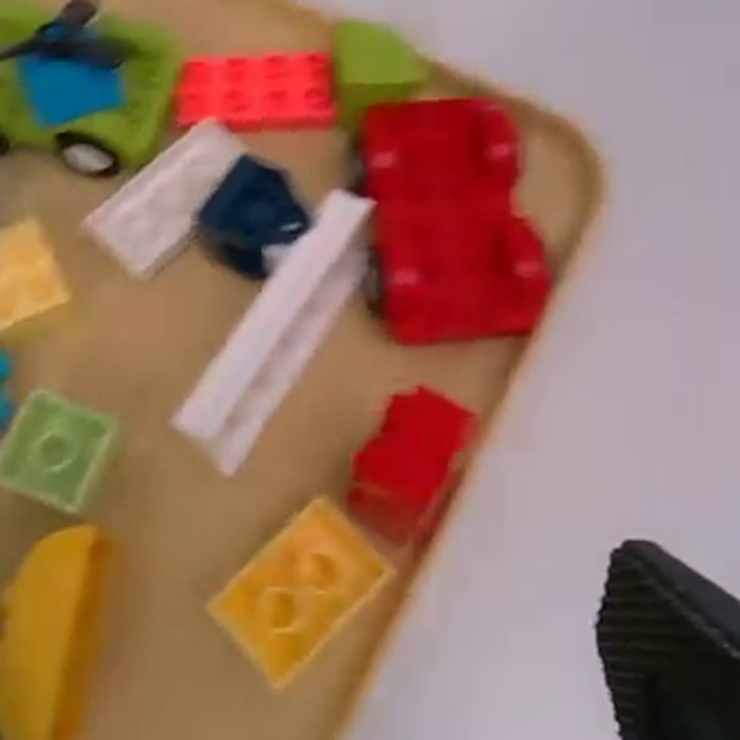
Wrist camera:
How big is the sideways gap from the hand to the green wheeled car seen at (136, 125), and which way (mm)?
57 mm left, approximately.

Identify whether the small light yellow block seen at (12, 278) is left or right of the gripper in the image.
Left.

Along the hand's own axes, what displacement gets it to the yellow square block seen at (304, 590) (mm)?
It's 7 mm right, 127 mm down and 125 mm forward.

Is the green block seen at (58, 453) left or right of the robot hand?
Hmm, left.

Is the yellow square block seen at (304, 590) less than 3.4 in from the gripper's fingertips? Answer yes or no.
No.

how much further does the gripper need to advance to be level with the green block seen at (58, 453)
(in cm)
16.3 cm along the approach axis.

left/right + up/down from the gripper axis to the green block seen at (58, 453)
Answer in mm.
The sideways and vertical offset from the gripper's axis to the green block seen at (58, 453) is 74 mm left and 104 mm down.

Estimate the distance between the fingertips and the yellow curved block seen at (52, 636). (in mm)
Looks like 183 mm.

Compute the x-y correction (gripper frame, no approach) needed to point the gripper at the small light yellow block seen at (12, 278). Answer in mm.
You'd move 98 mm left and 64 mm down.

